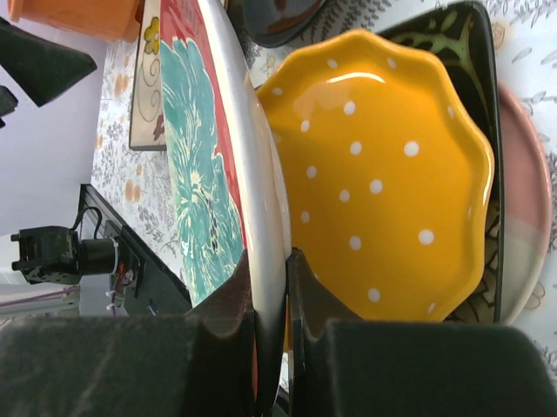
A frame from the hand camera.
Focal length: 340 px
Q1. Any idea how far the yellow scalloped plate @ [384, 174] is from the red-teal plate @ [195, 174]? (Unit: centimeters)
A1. 12.9 cm

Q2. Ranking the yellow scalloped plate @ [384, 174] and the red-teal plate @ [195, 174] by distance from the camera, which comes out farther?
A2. the red-teal plate

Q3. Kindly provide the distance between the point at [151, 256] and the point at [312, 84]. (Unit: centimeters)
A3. 38.3 cm

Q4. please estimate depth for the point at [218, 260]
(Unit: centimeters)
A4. 22.5 cm

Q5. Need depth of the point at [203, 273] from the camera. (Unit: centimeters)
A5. 24.8 cm

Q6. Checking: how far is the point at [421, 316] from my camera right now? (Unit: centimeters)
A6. 16.4 cm

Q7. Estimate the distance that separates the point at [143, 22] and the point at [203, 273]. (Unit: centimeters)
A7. 39.1 cm

